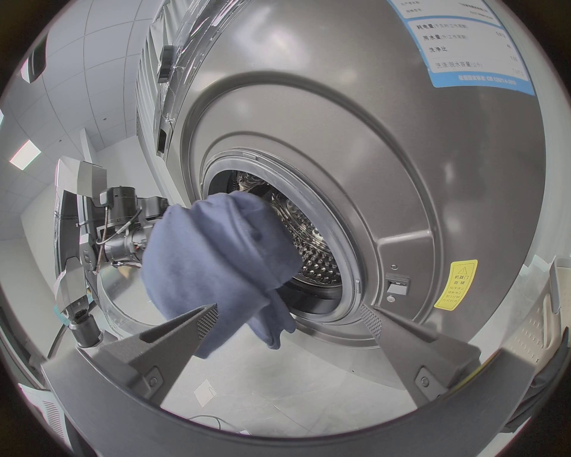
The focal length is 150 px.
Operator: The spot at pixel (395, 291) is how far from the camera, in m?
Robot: About 0.115 meters.
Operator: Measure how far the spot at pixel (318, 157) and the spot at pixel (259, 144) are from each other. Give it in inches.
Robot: About 2.4 inches.
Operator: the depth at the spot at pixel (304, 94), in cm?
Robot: About 7.7 centimeters.
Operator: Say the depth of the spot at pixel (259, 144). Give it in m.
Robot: About 0.130 meters.
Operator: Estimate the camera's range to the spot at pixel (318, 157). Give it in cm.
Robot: About 10.2 centimeters.
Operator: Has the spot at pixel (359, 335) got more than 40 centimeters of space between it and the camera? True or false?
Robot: False.
